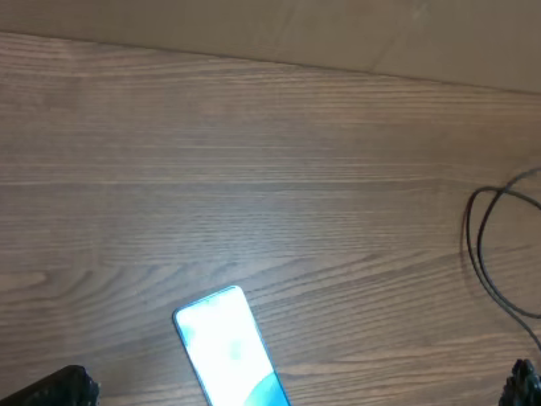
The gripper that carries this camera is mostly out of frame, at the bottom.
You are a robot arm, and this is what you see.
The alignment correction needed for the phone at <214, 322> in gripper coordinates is 9 centimeters left and 20 centimeters down.
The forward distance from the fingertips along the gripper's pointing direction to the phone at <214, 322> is 29 centimeters.
